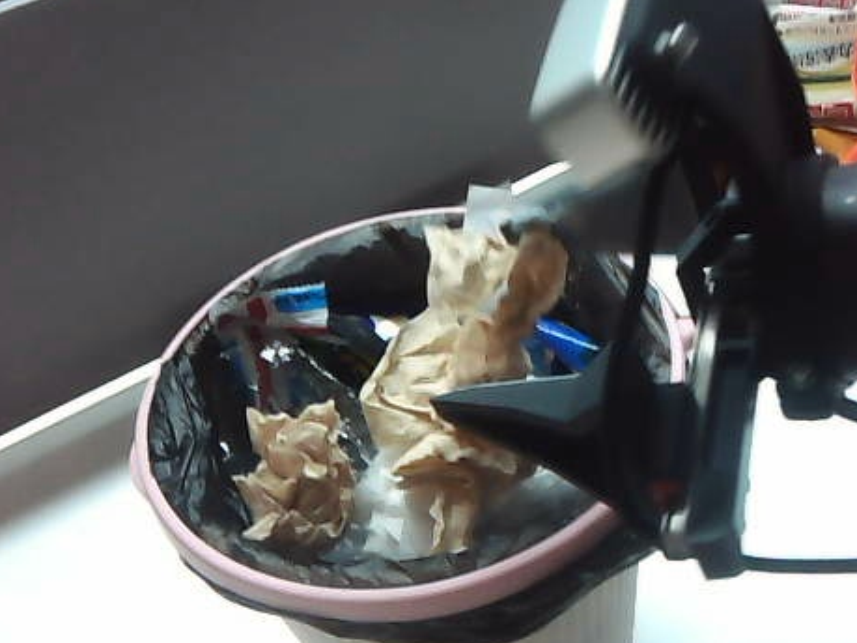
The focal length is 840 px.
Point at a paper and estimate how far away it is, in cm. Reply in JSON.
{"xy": [299, 486], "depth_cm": 34.2}
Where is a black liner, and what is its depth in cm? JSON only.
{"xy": [374, 266], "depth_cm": 46.9}
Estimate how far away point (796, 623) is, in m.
0.551
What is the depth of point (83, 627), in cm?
64.1
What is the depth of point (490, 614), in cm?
31.8
